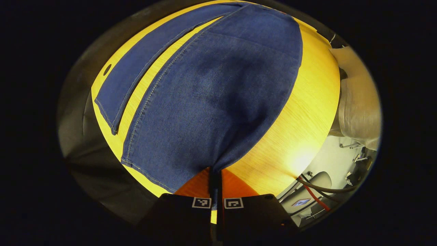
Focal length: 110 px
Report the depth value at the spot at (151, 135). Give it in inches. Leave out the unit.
4.8
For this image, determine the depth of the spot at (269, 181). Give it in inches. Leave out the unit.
4.2
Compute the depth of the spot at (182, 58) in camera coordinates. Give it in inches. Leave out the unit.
4.7
